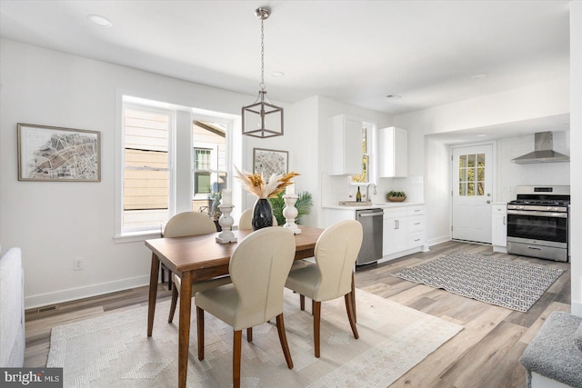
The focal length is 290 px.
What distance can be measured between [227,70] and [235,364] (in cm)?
308

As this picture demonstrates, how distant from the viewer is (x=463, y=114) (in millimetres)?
4785

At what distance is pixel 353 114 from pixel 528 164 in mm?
3370

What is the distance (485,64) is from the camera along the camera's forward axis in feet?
11.0

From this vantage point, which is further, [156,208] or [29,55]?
[156,208]

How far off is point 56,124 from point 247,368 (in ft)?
9.94

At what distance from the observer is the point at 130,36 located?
2.69m

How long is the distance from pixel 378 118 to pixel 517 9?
3205mm

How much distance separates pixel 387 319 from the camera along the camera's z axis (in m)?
2.61

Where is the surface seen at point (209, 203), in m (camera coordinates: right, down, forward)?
(-1.18, 0.13, 4.22)

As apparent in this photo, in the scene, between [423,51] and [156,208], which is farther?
[156,208]

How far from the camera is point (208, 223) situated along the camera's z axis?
9.11 feet

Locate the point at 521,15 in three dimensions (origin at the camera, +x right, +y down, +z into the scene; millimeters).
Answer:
(1919, -1484, 2424)

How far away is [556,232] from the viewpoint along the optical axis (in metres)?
4.57

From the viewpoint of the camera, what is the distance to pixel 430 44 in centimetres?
291

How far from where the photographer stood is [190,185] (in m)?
3.98

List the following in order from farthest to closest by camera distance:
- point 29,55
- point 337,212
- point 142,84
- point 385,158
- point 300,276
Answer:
point 385,158 → point 337,212 → point 142,84 → point 29,55 → point 300,276

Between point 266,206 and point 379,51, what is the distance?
206cm

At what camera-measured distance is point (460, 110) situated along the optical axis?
15.8ft

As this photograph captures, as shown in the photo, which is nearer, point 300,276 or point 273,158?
point 300,276

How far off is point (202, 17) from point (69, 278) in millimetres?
2942

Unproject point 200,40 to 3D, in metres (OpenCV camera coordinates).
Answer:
(-0.86, -1.46, 2.77)

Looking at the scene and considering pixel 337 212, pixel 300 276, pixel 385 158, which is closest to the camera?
pixel 300 276
